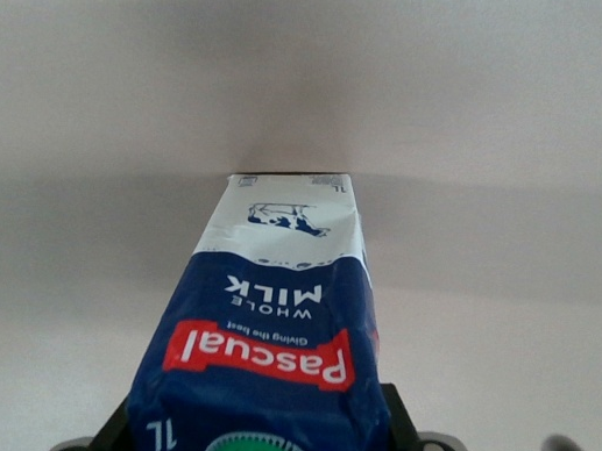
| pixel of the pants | No pants in this image. |
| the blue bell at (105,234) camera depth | No blue bell visible. |
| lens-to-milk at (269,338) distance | 129 millimetres. |
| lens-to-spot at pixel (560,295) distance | 303 millimetres. |
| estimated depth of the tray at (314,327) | Not in view. |
